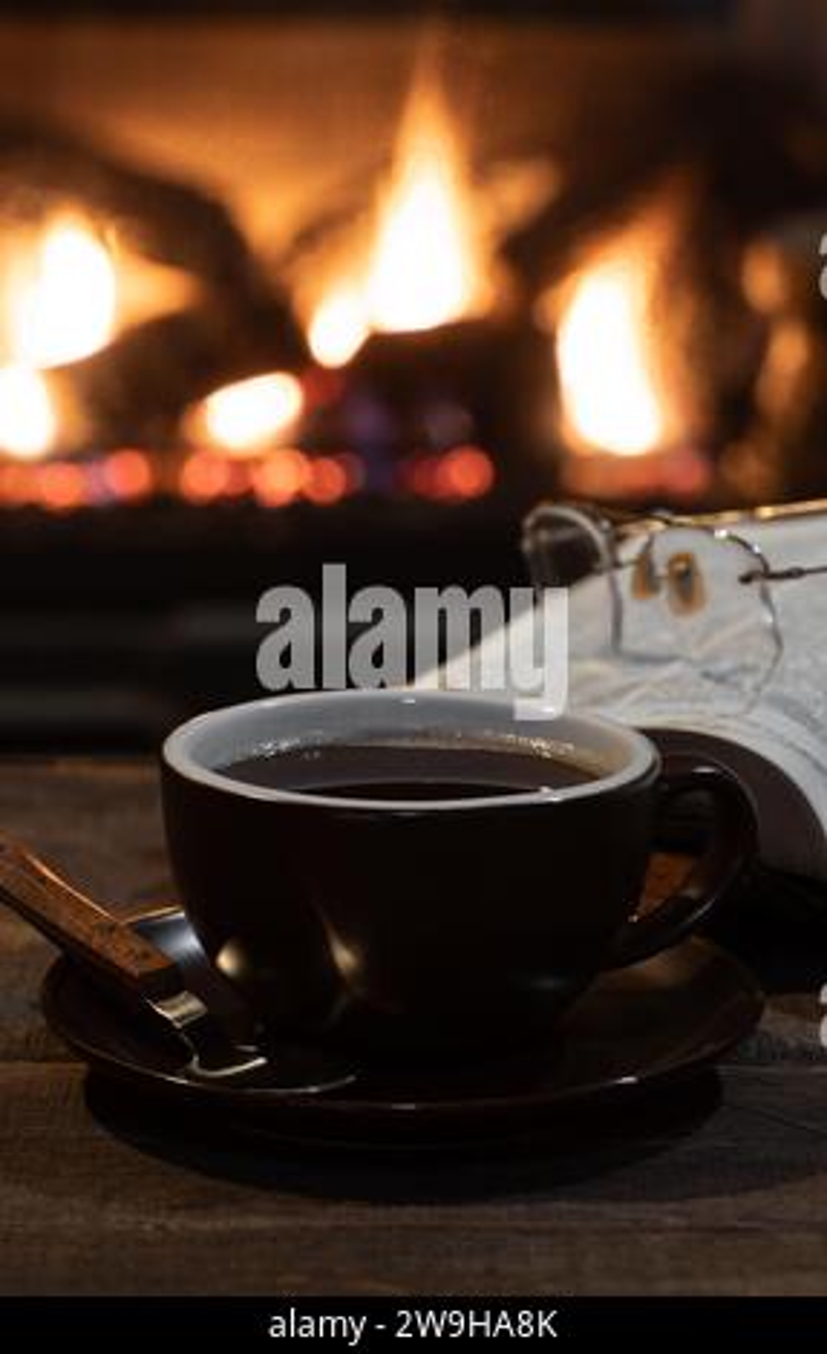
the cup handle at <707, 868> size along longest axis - 2 inches
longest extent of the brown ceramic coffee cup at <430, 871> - 4 inches
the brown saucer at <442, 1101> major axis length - 6 inches
